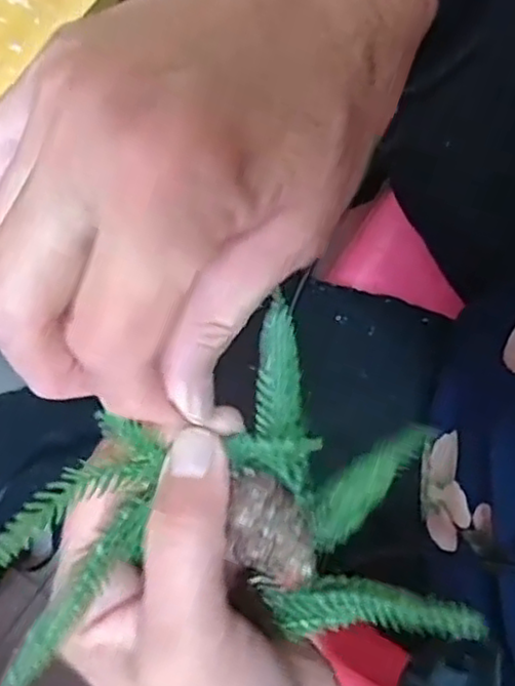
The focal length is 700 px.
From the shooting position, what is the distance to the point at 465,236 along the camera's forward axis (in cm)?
47.0

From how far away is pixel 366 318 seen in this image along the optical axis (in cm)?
42.8

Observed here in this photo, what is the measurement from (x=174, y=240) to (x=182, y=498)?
72 mm

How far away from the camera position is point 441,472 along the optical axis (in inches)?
14.25

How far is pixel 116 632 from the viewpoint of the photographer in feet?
0.62

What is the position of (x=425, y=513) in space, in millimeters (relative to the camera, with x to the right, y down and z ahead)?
(88, 90, 366)

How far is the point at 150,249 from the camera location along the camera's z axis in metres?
0.14

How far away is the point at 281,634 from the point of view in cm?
21.1

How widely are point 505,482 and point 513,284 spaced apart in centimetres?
18.2

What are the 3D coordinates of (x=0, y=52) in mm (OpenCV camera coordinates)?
(-128, -144, 348)

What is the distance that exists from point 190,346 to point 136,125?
0.194 ft

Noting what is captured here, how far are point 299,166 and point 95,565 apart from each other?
117 mm

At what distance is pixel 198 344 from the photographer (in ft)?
0.57

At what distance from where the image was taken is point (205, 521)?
0.18 meters

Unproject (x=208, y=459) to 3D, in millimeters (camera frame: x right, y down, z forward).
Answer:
(-13, 31, 183)

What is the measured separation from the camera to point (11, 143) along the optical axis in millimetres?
173
